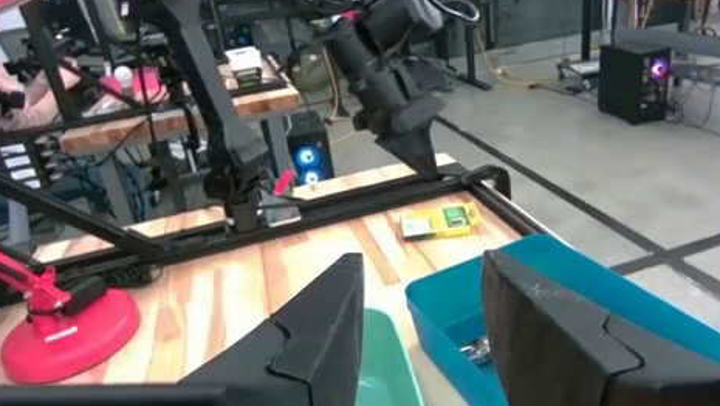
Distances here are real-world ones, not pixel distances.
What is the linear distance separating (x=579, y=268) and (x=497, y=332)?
1.501ft

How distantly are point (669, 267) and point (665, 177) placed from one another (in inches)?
35.13

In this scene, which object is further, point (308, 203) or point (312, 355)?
point (308, 203)

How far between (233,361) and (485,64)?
17.984ft

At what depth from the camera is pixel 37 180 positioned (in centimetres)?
171.6

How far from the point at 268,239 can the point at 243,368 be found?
2.430 ft

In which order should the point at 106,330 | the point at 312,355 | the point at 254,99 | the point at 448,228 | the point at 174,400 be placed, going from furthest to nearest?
1. the point at 254,99
2. the point at 448,228
3. the point at 106,330
4. the point at 312,355
5. the point at 174,400

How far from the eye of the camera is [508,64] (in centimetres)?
511.7

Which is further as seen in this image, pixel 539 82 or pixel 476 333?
pixel 539 82

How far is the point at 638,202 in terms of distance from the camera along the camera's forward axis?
2.42m

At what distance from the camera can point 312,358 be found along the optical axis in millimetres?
65

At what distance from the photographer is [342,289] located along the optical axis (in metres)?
0.09

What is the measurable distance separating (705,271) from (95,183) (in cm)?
228.1

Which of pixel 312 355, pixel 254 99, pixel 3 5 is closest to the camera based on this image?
pixel 312 355

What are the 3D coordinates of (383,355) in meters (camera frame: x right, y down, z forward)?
(0.022, 0.140, 0.467)

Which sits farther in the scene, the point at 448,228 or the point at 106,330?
the point at 448,228

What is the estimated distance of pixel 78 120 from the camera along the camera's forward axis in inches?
67.82

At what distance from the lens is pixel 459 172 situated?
0.86 m

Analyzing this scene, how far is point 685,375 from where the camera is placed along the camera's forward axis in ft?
0.19

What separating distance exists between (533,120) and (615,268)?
6.388 feet

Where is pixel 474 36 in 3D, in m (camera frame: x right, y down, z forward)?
(1.144, -1.661, 4.973)

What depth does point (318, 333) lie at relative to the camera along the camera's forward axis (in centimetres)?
7.1

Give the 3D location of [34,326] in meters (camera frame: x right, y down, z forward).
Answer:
(-0.382, 0.145, 0.612)
